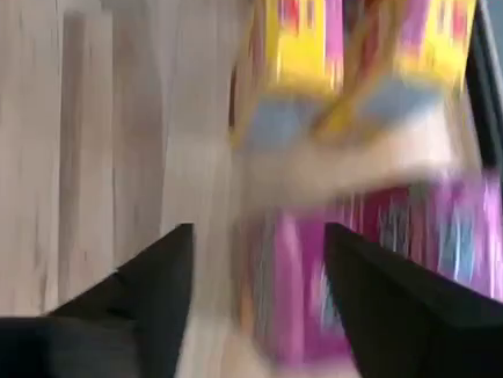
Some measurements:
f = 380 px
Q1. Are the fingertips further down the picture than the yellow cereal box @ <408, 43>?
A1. Yes

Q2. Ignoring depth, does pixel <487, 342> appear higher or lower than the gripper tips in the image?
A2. Lower

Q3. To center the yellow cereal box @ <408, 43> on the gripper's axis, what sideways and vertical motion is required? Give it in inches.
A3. Right by 3.2 inches / up by 2.0 inches

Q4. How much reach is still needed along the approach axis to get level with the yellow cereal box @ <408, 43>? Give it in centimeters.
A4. Approximately 11.0 centimeters

